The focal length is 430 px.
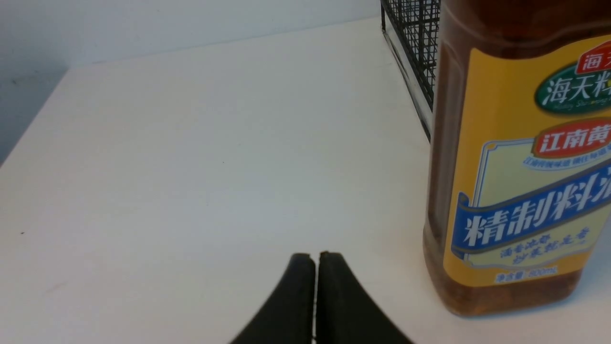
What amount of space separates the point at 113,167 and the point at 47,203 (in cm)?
5.9

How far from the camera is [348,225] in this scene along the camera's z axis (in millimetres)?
306

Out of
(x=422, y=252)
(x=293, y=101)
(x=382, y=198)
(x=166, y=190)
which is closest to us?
(x=422, y=252)

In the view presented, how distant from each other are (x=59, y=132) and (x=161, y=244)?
0.215 metres

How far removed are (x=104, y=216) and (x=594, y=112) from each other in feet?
1.072

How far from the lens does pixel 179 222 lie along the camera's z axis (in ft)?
1.073

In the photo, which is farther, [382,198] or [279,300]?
[382,198]

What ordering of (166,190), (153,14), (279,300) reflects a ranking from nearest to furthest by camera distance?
(279,300) < (166,190) < (153,14)

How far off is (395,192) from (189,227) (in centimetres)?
15.7

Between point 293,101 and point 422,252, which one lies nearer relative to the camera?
point 422,252

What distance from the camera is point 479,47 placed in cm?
14.1

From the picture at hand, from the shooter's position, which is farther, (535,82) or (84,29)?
(84,29)

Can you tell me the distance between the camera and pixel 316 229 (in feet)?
1.006

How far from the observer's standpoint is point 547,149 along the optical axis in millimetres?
159

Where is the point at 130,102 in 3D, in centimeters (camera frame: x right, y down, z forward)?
(-19.2, -8.1, 46.8)

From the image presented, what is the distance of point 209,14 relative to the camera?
1.746ft

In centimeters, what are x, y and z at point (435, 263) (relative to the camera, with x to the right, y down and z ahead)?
(7.1, 4.8, 24.0)

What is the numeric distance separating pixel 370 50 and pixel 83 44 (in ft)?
1.165

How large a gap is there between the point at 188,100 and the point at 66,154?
0.128m

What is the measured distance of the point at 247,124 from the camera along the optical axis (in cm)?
41.2

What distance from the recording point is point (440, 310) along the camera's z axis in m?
0.251

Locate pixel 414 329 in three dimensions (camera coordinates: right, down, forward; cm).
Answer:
(6.0, 8.6, 24.4)

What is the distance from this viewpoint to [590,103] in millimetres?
146
